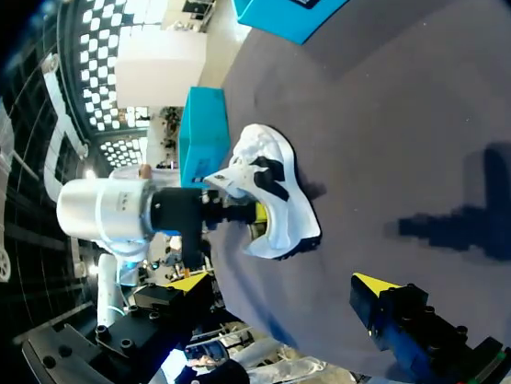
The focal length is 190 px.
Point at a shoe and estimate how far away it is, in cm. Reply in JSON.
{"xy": [288, 223], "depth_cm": 30.5}
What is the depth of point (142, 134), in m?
5.561
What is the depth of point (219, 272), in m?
0.927
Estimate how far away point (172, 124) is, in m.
6.089
